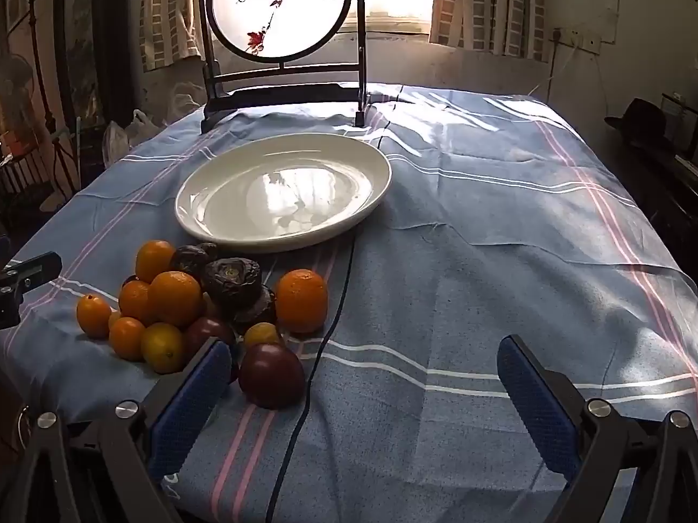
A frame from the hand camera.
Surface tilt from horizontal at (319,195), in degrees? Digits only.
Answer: 2
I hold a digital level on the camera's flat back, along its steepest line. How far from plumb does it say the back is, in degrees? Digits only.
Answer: 41
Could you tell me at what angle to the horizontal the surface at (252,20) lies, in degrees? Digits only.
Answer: 89
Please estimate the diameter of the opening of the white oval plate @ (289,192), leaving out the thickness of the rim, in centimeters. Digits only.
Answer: 25
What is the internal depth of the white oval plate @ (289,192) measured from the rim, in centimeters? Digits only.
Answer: 3
